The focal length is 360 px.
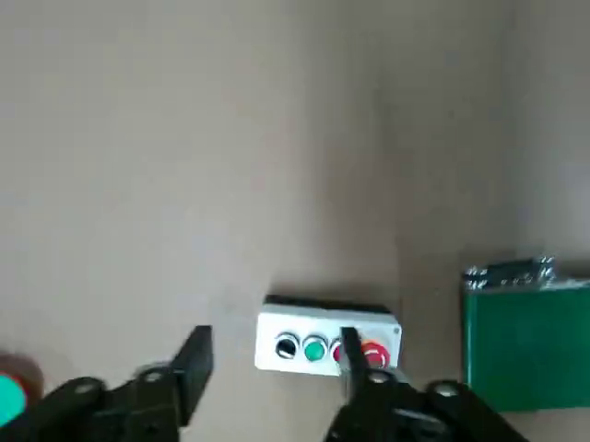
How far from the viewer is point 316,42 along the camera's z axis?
443 mm

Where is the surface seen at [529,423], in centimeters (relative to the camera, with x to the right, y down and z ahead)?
(33.3, 28.2, 50.7)

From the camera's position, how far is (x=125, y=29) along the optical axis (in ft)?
1.449

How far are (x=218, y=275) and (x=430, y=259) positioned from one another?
284 millimetres

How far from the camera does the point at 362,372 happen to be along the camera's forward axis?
11.2 centimetres

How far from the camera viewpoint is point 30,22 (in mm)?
441

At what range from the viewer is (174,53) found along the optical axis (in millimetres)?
445

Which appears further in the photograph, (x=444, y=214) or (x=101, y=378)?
(x=101, y=378)

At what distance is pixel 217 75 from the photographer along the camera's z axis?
449 millimetres

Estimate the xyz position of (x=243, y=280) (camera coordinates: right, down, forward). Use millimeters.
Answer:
(-71, 73, 483)

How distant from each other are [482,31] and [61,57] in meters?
0.528

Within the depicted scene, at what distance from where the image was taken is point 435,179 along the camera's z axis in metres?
0.464

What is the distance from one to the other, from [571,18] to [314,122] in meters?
0.337

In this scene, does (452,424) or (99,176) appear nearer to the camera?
(452,424)

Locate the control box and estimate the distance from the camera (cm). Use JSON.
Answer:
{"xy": [327, 336], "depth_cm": 42.1}

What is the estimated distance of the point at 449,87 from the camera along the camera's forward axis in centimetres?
44.9

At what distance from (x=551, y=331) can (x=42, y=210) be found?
65.9cm

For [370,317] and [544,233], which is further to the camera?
[544,233]
